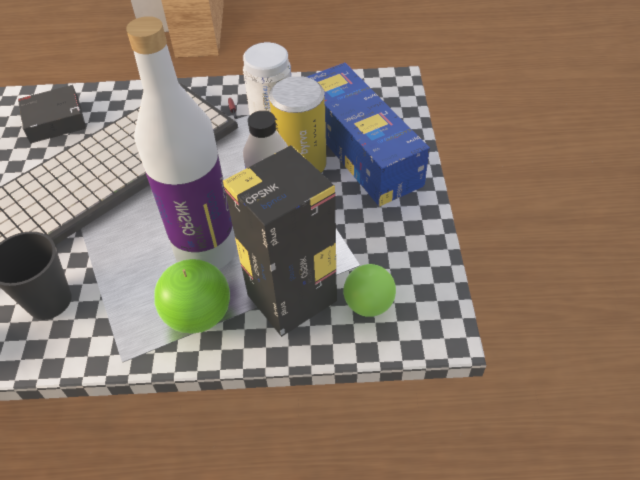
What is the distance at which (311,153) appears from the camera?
2.602ft

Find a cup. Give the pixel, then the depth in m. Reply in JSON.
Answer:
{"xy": [25, 264], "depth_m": 0.706}

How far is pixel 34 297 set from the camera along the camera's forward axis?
66.7cm

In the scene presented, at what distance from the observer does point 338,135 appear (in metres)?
0.82

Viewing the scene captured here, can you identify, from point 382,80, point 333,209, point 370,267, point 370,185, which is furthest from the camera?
point 382,80

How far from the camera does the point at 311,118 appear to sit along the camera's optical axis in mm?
751

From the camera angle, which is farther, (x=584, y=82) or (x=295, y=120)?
(x=584, y=82)

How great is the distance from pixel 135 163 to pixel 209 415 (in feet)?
2.83

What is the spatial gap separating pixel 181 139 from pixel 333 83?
1.043 ft

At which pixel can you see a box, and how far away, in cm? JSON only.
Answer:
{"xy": [371, 137], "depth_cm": 78.1}

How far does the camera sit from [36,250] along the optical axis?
700 mm

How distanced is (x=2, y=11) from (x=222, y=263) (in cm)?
249.0

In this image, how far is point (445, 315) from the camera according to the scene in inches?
27.50

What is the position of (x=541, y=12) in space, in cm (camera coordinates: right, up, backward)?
(88.9, 91.3, -254.9)

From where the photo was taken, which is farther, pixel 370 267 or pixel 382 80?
pixel 382 80

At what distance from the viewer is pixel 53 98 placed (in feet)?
2.99

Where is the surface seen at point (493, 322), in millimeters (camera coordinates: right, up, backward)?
(454, -216, -1662)

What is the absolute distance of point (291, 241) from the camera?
58.0 centimetres

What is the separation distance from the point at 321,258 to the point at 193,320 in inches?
5.74
